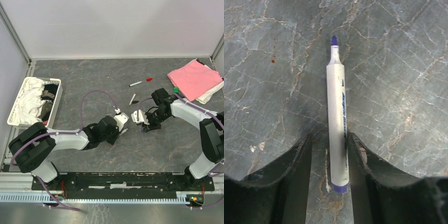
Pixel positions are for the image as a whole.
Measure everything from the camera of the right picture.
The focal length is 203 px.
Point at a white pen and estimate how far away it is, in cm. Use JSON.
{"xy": [336, 107], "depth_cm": 14.5}
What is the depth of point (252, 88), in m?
0.150
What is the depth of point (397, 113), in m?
0.152
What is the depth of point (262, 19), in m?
0.147
